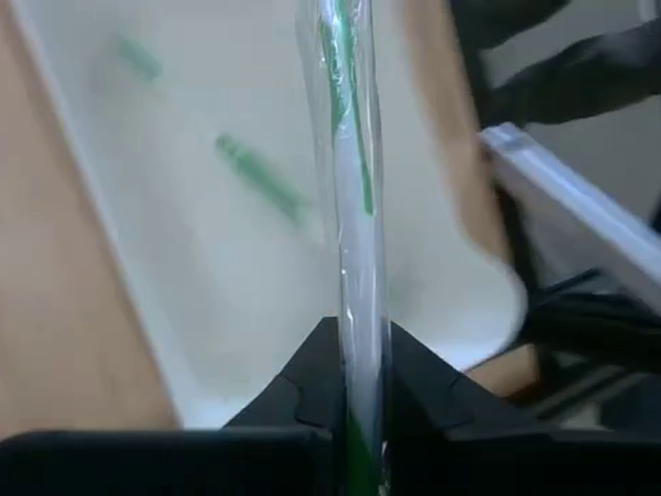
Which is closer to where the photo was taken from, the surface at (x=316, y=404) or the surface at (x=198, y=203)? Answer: the surface at (x=316, y=404)
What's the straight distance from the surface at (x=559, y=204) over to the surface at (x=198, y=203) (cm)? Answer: ~18.6cm
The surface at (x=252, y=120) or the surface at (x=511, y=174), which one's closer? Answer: the surface at (x=252, y=120)
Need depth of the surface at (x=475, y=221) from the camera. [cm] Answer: ~27.6cm
